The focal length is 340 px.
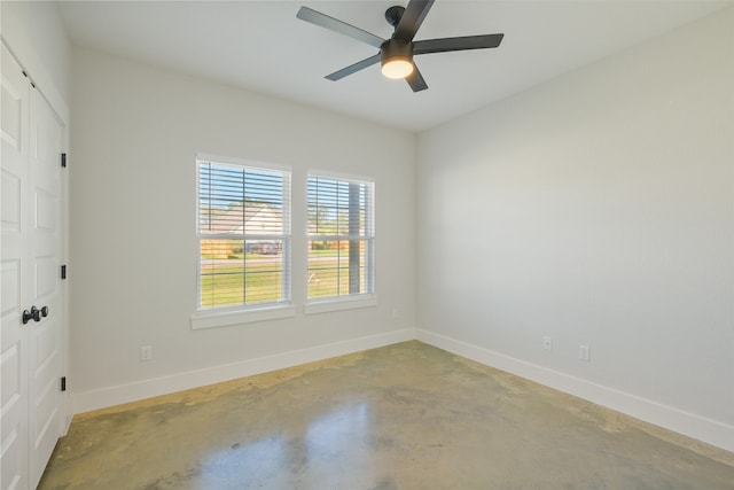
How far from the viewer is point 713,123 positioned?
7.34 feet

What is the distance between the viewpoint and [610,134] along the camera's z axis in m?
2.73

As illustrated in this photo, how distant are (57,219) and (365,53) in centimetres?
247

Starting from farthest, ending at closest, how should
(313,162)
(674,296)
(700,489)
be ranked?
(313,162), (674,296), (700,489)

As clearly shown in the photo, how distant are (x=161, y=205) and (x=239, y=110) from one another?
3.82 feet

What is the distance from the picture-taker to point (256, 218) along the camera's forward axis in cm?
343

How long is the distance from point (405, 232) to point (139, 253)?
9.79 feet

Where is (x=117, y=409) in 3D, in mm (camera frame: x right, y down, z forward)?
(-1954, 1285, 2648)

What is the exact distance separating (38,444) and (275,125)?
297cm

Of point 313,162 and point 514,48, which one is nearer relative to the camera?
point 514,48

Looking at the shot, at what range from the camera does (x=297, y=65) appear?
2.86 meters

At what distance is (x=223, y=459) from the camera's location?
2.05m

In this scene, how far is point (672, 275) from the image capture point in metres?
2.41

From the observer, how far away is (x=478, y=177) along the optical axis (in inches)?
150

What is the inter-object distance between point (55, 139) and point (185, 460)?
217cm

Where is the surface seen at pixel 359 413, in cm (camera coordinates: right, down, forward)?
(-6, 130, 260)

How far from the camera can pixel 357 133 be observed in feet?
13.4

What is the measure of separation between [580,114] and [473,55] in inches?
42.6

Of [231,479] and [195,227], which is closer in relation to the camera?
[231,479]

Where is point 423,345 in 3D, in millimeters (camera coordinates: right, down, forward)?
(722, 1284, 4301)

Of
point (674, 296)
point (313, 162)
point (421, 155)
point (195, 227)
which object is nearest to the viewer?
point (674, 296)

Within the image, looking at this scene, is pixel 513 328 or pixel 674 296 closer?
pixel 674 296

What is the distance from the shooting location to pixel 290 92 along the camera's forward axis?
336 cm
